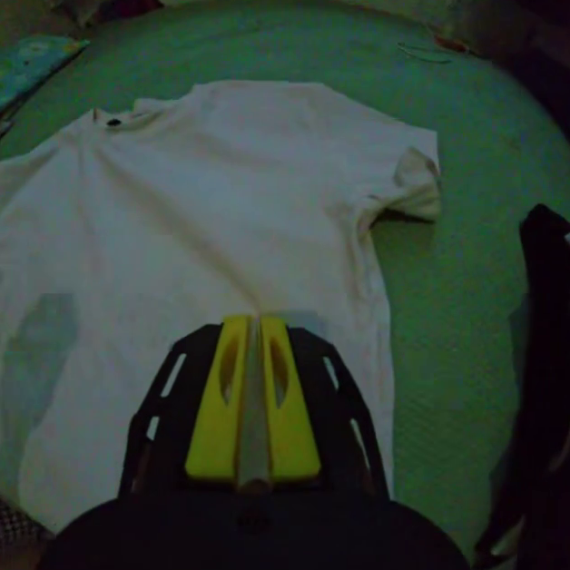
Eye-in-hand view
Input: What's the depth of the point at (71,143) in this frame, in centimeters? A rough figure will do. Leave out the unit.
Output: 32
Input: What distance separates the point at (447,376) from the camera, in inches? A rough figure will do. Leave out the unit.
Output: 7
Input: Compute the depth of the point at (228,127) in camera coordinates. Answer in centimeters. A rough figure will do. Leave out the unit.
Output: 30
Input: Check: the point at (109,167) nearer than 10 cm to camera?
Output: Nope.
